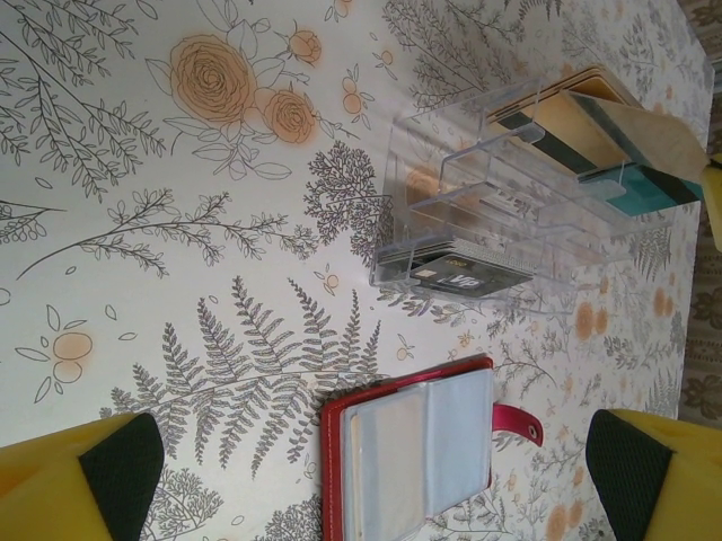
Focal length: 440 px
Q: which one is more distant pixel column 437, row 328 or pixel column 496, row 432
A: I think pixel column 496, row 432.
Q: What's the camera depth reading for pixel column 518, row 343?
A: It's 37.0 centimeters away.
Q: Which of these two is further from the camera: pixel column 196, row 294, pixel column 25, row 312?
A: Pixel column 196, row 294 is farther.
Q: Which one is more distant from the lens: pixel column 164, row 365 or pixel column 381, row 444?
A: Farther: pixel column 381, row 444
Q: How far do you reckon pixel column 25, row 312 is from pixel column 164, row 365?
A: They're about 5.6 centimeters apart.
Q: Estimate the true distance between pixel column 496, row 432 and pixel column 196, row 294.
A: approx 27.0 centimeters
